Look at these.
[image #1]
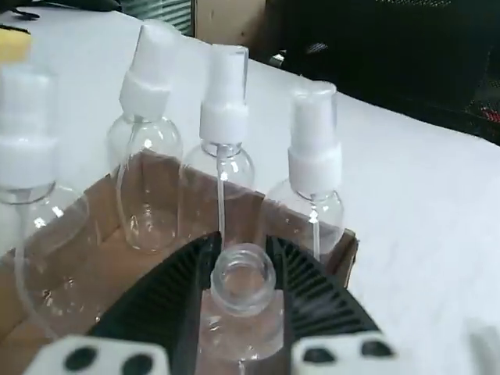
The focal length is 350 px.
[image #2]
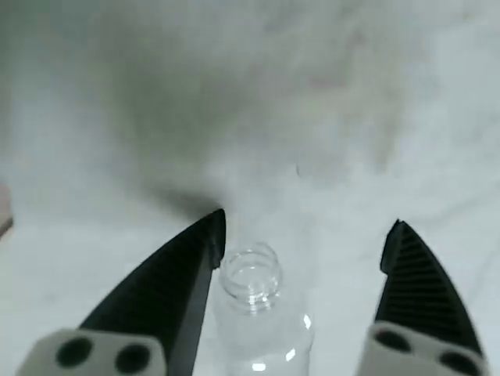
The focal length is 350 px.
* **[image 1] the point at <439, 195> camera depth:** 35.7cm
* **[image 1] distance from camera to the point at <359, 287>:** 26.1cm
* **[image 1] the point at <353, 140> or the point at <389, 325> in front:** The point at <389, 325>
